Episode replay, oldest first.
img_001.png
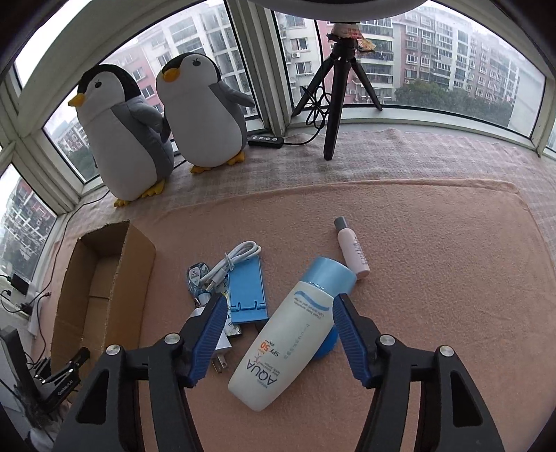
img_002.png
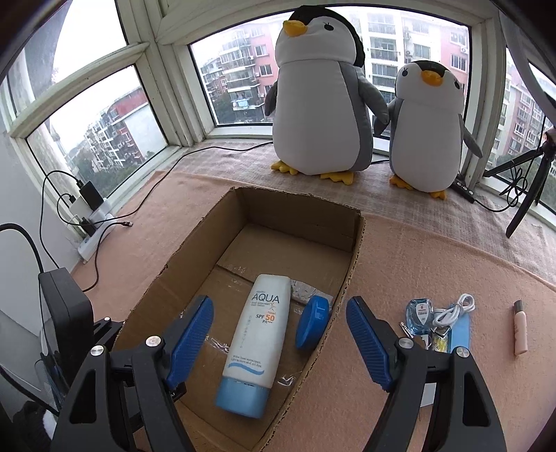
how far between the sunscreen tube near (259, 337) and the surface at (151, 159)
It's about 0.598 m.
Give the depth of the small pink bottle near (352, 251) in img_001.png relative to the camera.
Somewhere near 0.206 m.
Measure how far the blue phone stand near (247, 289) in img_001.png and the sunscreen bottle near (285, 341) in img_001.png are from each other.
roughly 0.081 m
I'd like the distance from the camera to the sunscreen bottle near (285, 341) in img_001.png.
It's 0.151 m away.
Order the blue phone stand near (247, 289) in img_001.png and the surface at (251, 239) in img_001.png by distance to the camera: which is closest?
The blue phone stand near (247, 289) in img_001.png.
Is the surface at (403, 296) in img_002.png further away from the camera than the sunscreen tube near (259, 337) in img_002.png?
Yes.
